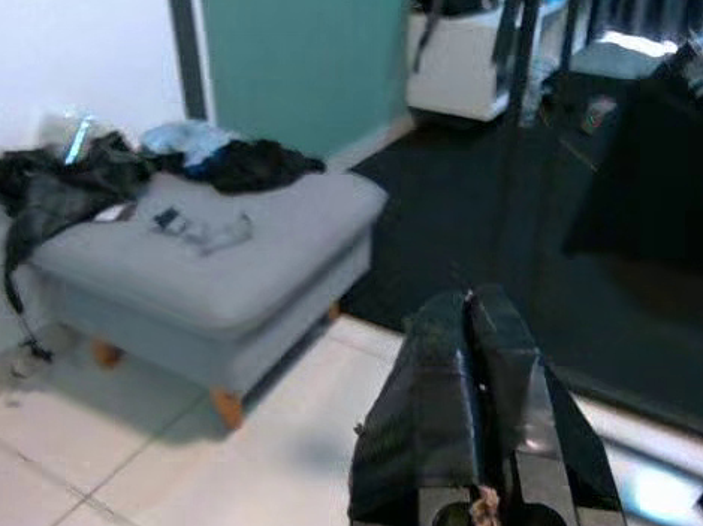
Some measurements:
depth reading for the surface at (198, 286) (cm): 89.2
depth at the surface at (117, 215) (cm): 104.0
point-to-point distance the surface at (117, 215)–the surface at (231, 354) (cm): 32.5
